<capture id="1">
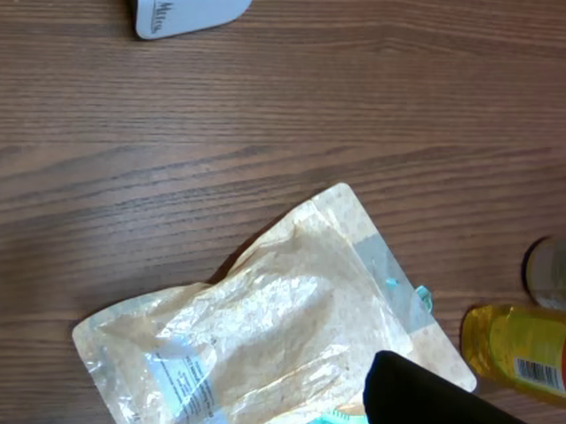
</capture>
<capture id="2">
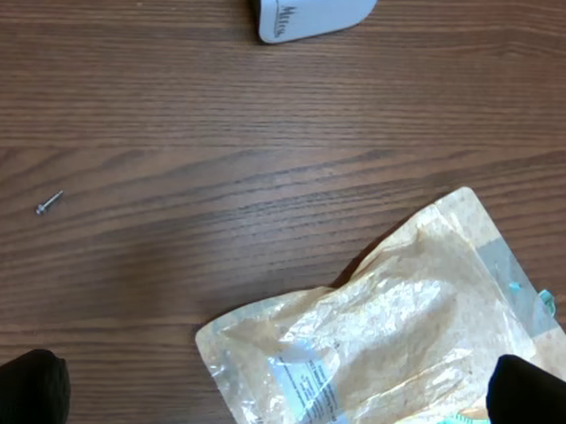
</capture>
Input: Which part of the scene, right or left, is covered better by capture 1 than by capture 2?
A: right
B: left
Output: A
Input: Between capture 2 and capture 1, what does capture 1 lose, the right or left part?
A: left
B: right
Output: A
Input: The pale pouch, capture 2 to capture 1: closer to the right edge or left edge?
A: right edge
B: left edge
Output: B
